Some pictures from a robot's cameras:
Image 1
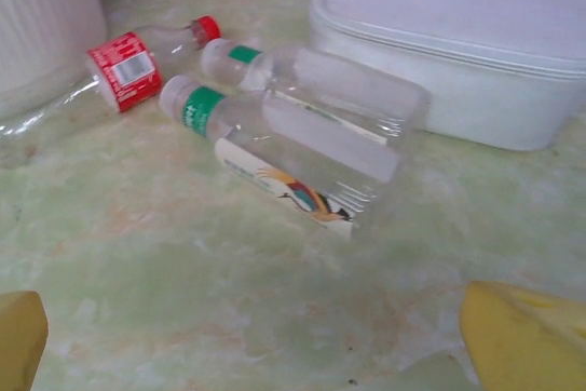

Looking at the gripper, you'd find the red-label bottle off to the left in this shot.
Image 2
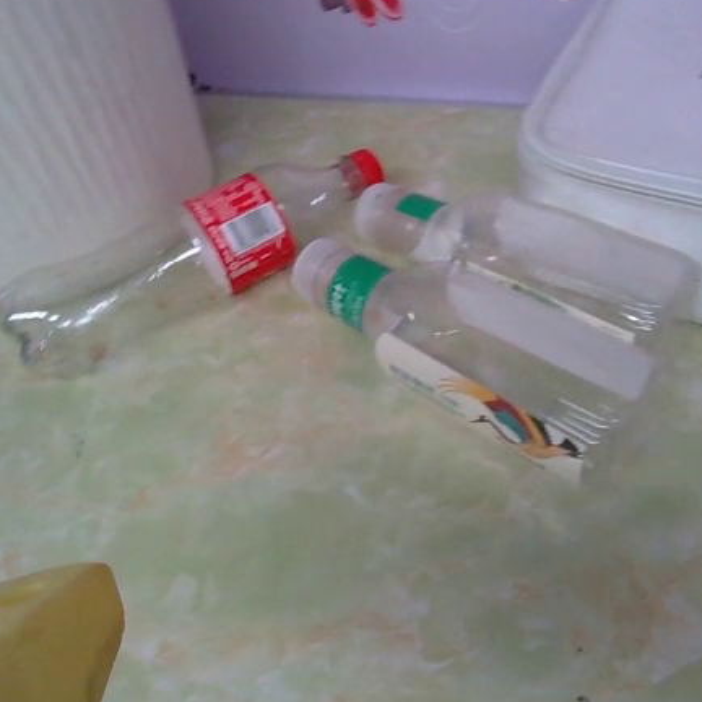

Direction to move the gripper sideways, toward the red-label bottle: left.
